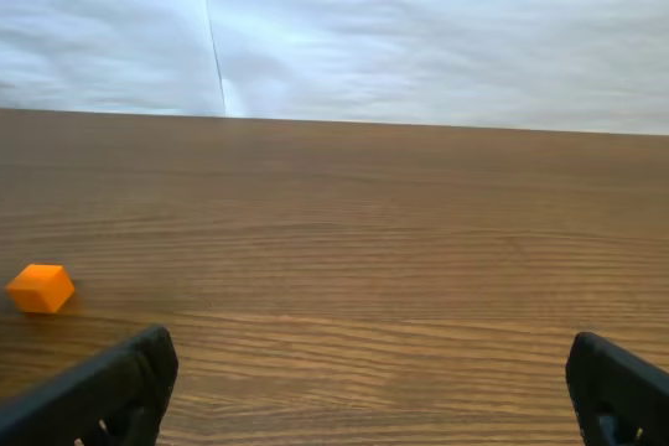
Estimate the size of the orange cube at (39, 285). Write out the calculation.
Physical size ≈ 4.0 cm
Opposite edges: (23, 270), (60, 306)
Size in pixels = √((60 − 23)² + (306 − 270)²) = 52 px
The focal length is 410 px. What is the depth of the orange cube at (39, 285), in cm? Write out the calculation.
Depth = focal length × physical size / size in pixels = 410 × 4.0 / 52 = 31.5 cm
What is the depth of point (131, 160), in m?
0.511
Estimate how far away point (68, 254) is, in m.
0.367
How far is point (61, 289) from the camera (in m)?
0.317
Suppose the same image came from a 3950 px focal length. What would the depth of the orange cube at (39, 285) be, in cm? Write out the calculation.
Depth = focal length × physical size / size in pixels = 3950 × 4.0 / 52 = 303.8 cm
